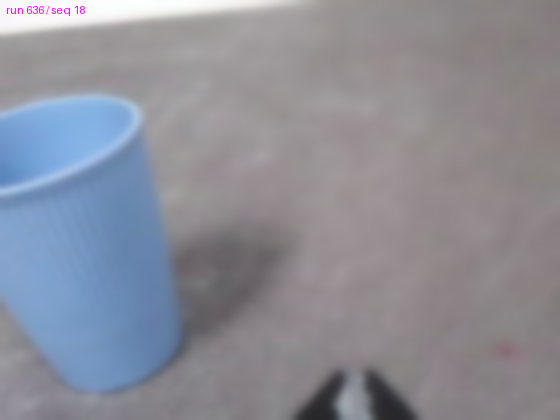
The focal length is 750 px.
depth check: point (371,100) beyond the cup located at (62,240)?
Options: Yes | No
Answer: Yes
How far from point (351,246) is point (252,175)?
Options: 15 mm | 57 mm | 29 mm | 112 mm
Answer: 112 mm
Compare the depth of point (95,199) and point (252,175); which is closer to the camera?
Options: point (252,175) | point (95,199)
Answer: point (95,199)
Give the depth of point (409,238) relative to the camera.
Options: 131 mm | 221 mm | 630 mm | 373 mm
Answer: 373 mm
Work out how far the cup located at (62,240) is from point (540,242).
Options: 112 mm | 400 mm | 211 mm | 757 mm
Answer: 211 mm
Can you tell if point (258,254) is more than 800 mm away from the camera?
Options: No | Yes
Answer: No
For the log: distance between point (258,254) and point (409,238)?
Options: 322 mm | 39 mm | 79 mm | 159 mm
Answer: 79 mm
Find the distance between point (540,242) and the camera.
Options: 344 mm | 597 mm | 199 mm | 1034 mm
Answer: 344 mm
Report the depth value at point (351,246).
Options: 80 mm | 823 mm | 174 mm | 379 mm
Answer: 379 mm
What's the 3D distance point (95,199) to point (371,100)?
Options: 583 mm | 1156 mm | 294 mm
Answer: 294 mm
